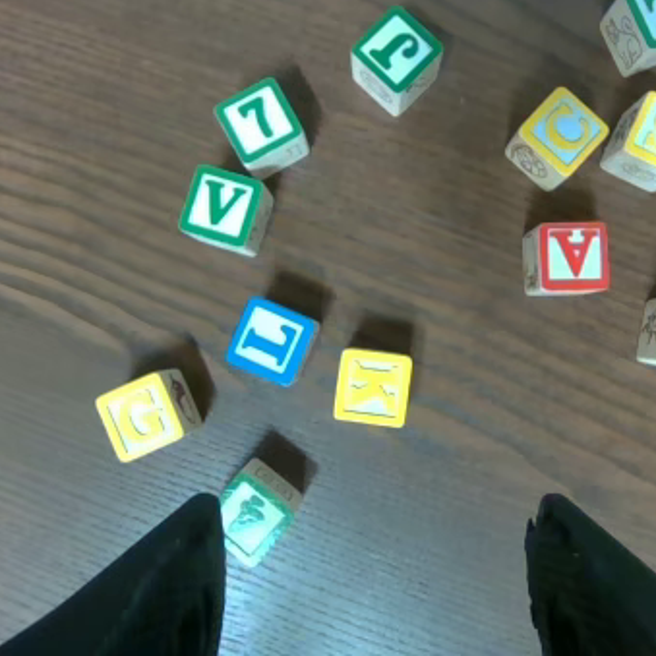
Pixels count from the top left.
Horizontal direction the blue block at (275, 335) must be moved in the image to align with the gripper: right.
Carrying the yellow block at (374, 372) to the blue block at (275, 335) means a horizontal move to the left in the frame.
